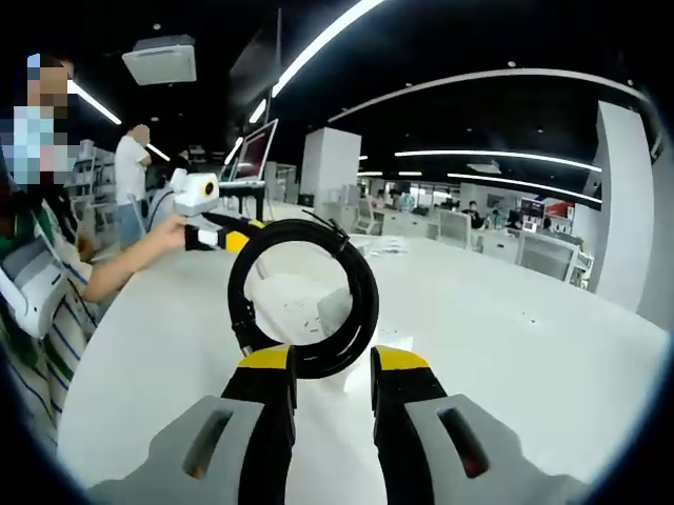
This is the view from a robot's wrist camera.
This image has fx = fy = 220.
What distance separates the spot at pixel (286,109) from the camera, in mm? Depth: 4002 mm.
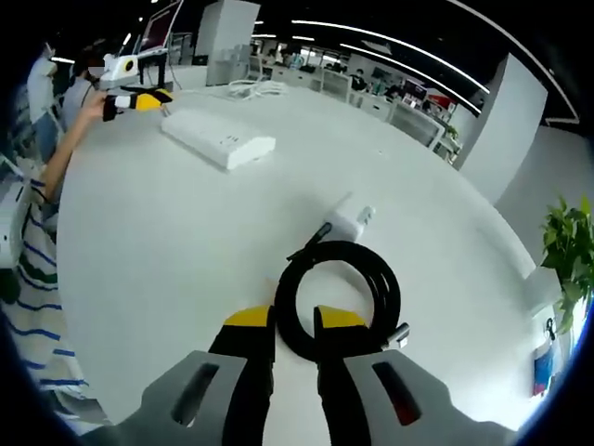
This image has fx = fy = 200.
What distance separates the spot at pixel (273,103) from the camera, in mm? Depth: 517 mm.
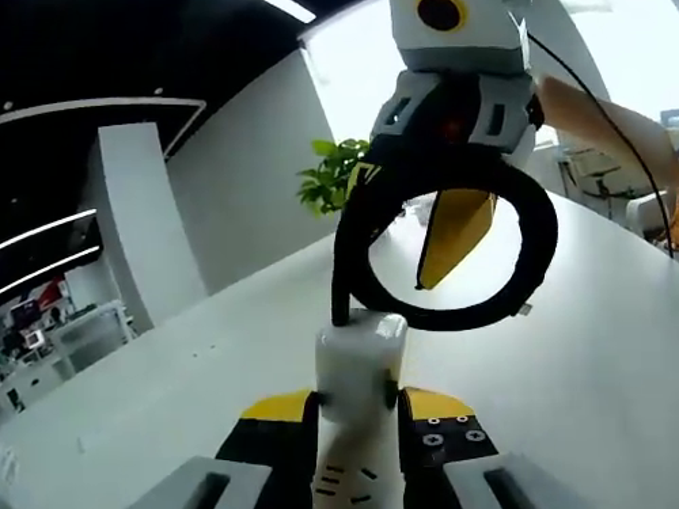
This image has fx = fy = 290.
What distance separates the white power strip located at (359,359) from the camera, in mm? Depth: 109 mm.
